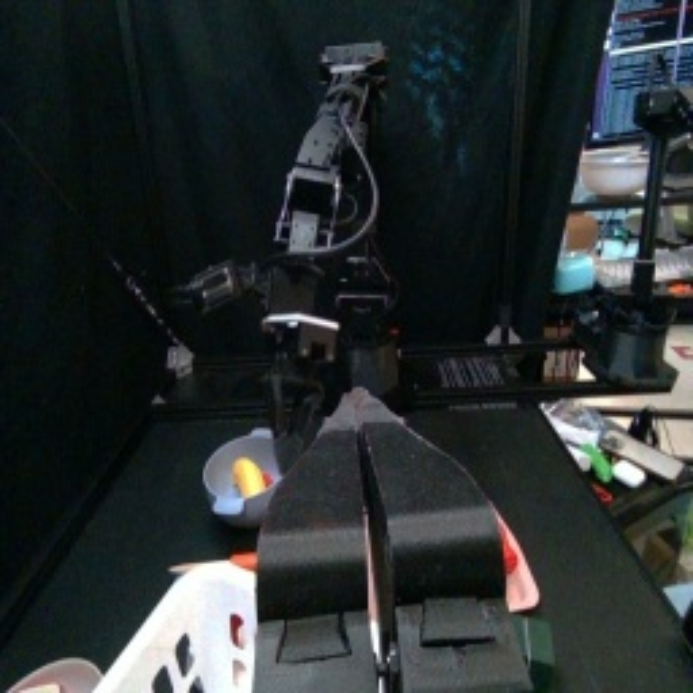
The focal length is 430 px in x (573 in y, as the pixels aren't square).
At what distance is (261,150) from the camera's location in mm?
929

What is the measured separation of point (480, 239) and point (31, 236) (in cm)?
85.0

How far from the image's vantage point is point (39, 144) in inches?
26.26

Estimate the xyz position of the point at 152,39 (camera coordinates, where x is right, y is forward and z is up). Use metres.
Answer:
(-0.403, 0.870, 0.483)

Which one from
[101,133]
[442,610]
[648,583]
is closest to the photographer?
[442,610]

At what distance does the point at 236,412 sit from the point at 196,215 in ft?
1.206

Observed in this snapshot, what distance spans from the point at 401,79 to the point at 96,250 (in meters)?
0.656

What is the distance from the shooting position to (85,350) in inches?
29.77

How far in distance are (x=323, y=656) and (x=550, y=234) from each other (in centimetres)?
100.7

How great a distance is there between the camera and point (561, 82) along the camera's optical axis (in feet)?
2.850

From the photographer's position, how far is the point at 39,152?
667 millimetres

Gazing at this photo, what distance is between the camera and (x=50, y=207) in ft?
2.229

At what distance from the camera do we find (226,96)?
2.950 ft

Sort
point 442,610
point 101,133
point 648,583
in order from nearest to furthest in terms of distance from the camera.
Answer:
point 442,610 → point 648,583 → point 101,133

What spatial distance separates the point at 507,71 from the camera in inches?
34.05

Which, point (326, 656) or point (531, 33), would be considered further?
point (531, 33)

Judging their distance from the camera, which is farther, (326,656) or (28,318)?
(28,318)

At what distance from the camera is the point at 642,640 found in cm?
45.1

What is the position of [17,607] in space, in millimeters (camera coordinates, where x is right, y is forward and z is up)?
(-409, 522, -240)

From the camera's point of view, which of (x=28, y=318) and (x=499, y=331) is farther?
(x=499, y=331)

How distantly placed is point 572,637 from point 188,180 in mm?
934

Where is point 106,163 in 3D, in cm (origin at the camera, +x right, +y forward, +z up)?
(-46.8, 81.8, 27.2)

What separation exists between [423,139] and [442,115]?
0.053 m
